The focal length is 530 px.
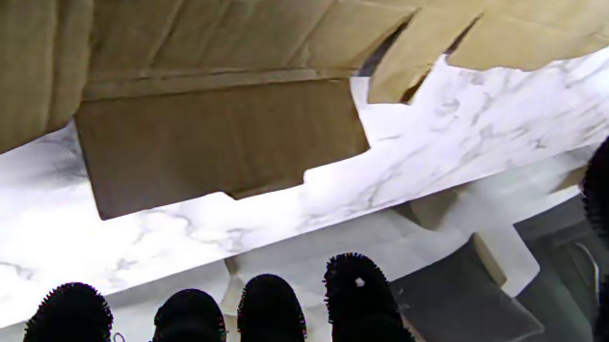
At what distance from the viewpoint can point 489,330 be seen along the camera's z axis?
0.752 m

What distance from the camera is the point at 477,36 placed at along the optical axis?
0.191 m

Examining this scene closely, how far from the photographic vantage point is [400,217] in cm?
79.0

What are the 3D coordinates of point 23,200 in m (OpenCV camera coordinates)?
(-0.094, 0.010, 0.174)

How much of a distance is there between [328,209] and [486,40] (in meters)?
0.187

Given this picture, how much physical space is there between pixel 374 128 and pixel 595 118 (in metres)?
0.306

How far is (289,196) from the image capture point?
29.6cm

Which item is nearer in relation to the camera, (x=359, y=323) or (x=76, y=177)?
(x=359, y=323)

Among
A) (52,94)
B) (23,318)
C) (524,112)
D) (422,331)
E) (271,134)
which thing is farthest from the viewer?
(422,331)

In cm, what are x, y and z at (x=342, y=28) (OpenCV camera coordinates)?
(1.1, -4.2, 15.2)

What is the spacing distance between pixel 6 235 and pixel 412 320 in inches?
23.26

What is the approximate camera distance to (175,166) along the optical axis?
0.429ft

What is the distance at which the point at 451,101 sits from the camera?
263mm

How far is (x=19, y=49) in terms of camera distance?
90mm

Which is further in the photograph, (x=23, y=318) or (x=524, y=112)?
(x=524, y=112)

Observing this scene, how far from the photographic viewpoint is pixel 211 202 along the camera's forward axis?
0.254m

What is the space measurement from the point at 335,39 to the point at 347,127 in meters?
0.031

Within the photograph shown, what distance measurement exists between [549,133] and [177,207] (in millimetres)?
329

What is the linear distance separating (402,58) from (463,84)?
0.260 ft

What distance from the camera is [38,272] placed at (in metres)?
0.242

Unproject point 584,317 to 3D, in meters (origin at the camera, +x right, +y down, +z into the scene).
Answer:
(0.441, 0.229, 0.862)

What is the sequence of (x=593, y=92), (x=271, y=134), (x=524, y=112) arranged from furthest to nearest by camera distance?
1. (x=593, y=92)
2. (x=524, y=112)
3. (x=271, y=134)

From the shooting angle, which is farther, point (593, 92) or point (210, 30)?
point (593, 92)
